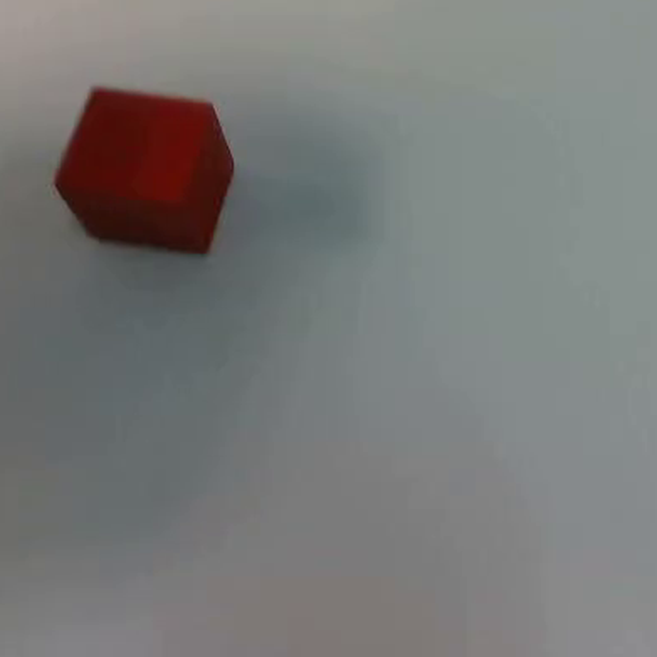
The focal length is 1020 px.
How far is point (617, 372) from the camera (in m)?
0.408
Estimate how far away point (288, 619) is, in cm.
36.5
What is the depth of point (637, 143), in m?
0.458
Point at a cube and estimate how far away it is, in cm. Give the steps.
Location: (145, 168)
Edges: (62, 158), (230, 181)
Size in pixels = √((230 − 62)² + (181 − 158)²) = 170 px
Actual size ≈ 6.7 cm
Depth = focal length × actual size ÷ size in pixels = 1020 × 6.7 ÷ 170 = 40.2 cm
